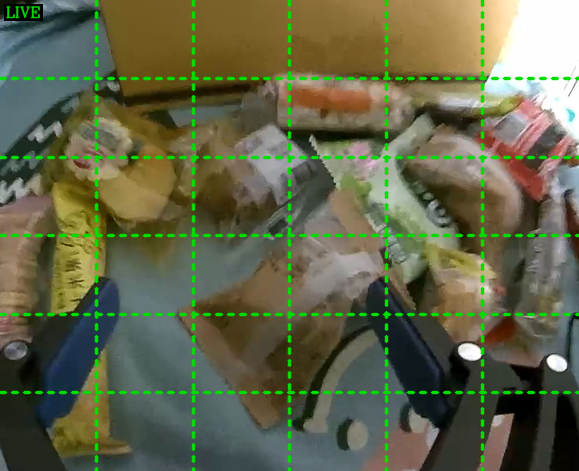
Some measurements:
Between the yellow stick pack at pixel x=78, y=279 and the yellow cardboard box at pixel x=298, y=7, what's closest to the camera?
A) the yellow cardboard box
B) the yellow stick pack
B)
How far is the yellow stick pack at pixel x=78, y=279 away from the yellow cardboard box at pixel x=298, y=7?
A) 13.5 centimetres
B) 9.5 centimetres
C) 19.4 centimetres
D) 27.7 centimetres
C)
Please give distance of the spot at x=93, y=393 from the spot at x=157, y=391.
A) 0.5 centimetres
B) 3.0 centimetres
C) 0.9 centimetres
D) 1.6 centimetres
B)
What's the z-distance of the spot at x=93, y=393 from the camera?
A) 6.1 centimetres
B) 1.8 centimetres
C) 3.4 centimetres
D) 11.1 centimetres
D)
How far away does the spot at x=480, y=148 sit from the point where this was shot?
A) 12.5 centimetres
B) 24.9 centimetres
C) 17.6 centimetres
C)
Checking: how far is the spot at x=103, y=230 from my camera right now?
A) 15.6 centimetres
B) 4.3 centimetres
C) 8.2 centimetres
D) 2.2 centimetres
A)
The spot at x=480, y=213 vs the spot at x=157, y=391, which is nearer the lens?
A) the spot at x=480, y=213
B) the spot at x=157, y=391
B)
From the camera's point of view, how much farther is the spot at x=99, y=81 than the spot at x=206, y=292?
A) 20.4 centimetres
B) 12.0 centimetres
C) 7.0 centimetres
C)
